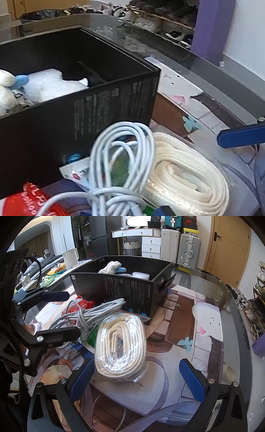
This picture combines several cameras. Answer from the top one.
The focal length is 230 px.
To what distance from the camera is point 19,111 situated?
108 millimetres

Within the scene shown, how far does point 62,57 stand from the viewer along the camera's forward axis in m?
0.24

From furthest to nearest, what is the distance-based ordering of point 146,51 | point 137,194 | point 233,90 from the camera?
1. point 146,51
2. point 233,90
3. point 137,194

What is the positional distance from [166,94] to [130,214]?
0.623ft

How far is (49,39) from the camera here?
0.22m

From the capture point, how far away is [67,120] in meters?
0.13

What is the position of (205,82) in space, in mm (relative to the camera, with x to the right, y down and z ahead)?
(113, -41, 336)

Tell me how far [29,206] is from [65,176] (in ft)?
0.12

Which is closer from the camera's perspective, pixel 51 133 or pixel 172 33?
pixel 51 133

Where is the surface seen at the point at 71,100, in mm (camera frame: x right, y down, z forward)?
(-35, -4, 129)

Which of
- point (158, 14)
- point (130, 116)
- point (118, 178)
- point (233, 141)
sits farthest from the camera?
point (158, 14)

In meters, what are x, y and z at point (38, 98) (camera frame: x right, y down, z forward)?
(-0.076, -0.009, 0.176)

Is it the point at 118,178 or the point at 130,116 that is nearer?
the point at 118,178

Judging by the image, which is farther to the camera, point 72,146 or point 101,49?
point 101,49

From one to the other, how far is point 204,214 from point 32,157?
0.12 m

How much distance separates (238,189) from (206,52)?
1.32 meters

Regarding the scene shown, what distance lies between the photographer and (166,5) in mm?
1550

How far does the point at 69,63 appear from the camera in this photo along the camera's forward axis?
0.806 feet

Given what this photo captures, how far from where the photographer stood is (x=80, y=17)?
57.6 centimetres

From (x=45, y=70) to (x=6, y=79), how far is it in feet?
0.28

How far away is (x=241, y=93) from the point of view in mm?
337

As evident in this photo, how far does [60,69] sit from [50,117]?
0.429 feet

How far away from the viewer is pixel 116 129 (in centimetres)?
16.0
